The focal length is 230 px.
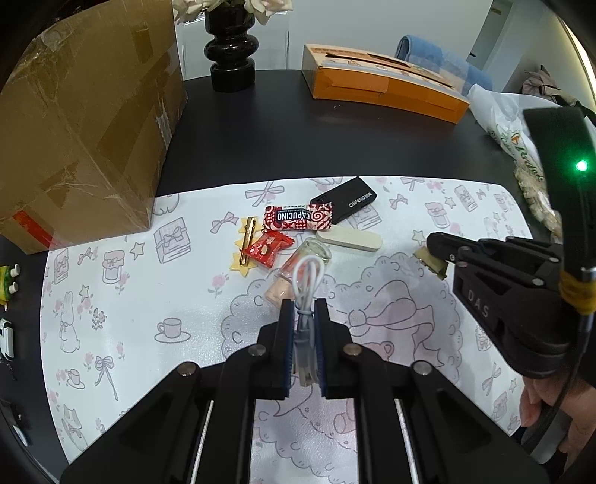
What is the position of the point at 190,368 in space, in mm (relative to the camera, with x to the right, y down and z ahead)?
(-38, 41, 63)

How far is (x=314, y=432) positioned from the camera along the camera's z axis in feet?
0.45

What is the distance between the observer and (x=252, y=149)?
0.814 ft

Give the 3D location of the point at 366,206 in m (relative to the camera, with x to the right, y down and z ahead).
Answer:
(0.065, -0.041, 0.229)

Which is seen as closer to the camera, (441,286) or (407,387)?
(407,387)

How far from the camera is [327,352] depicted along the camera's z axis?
0.248 feet

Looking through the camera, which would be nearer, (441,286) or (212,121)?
(441,286)

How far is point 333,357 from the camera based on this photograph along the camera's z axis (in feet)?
0.24

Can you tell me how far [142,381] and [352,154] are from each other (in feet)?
1.08

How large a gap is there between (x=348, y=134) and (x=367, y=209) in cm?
12.3

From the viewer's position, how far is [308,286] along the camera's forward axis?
0.405ft

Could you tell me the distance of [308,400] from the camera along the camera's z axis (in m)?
0.15

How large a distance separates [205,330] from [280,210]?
0.399 feet

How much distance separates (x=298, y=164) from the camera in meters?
0.24

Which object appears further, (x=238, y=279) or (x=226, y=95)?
(x=226, y=95)

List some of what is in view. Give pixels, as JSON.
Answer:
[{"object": "coiled white cable", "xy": [306, 276]}, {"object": "small gold binder clip", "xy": [432, 261]}]

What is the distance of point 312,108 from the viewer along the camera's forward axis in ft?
0.98

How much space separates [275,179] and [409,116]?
29.1cm
